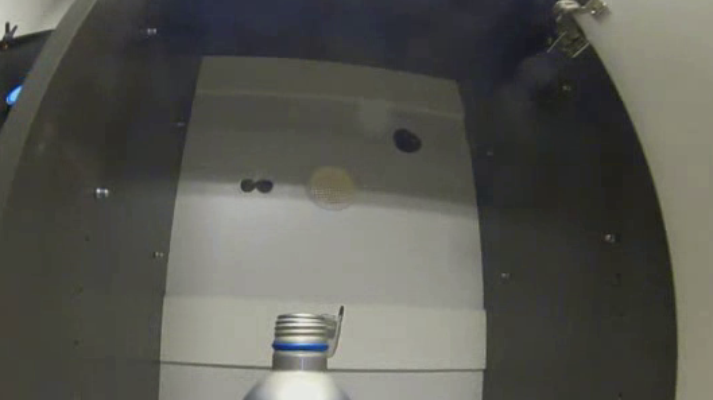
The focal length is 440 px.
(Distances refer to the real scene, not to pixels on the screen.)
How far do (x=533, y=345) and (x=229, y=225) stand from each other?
1.091 feet

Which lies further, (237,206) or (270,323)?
(237,206)

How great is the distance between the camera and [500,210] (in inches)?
18.43

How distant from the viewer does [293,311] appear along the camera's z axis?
403 mm

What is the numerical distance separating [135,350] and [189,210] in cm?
19.4

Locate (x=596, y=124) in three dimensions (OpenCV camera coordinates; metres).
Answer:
(0.198, -0.084, 0.318)

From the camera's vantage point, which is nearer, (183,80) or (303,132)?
(183,80)

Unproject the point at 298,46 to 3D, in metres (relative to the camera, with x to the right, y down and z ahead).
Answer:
(-0.070, -0.245, 0.561)

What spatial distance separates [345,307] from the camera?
0.419 metres

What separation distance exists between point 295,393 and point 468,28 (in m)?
0.509

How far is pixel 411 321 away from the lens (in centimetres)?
42.8

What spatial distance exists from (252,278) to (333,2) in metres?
0.369

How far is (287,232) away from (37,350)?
1.035 ft

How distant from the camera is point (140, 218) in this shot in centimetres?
31.7

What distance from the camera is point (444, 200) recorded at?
52.2cm

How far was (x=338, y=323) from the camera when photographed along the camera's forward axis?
40.7cm

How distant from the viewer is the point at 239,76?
55.5 cm

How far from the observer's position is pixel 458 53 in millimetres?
558

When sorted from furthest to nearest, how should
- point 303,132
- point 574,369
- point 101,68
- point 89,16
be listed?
point 303,132 > point 574,369 > point 101,68 > point 89,16

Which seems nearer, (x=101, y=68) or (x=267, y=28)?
(x=101, y=68)

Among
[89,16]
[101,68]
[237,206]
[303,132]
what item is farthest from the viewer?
[303,132]

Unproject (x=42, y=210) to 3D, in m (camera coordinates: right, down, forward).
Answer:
(-0.142, -0.004, 0.161)

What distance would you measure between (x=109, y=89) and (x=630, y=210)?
0.362 m
